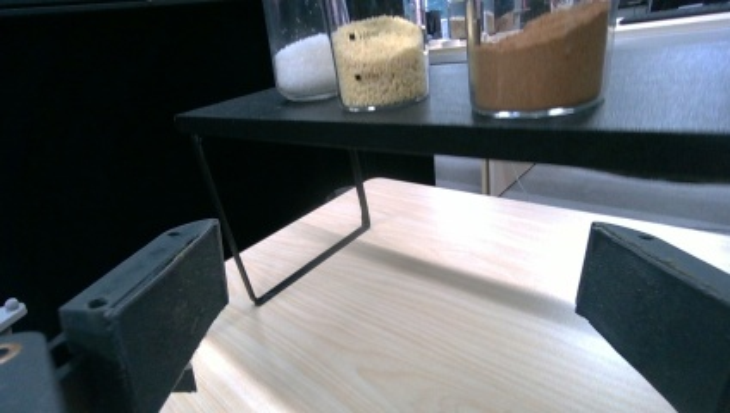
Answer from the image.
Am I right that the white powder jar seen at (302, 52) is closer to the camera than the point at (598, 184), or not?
yes

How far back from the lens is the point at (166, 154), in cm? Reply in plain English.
The estimated depth of the point at (166, 154) from the camera is 117.5 cm.

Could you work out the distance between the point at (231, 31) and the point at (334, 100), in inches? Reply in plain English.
The straight-line distance between the point at (231, 31) and the point at (334, 100) is 46.6 in.

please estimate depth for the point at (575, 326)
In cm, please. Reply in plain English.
The camera is separated from the point at (575, 326) by 32.7 cm.

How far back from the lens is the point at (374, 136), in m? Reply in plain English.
The point at (374, 136) has a depth from the camera of 0.199 m.

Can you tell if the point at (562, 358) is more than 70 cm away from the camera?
no

